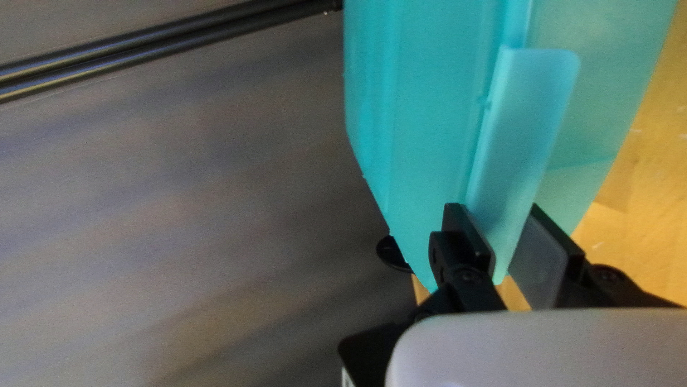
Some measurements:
What's the camera's distance to the spot at pixel (x=274, y=310)?
=> Roughly 71.0 cm.
For this photo, is the spot at pixel (x=265, y=276) or the spot at pixel (x=235, y=115) closer to the camera?
=> Looks like the spot at pixel (x=235, y=115).
dist the spot at pixel (x=221, y=266) to the spot at pixel (x=310, y=251)?
=> About 15.7 cm, straight-line.
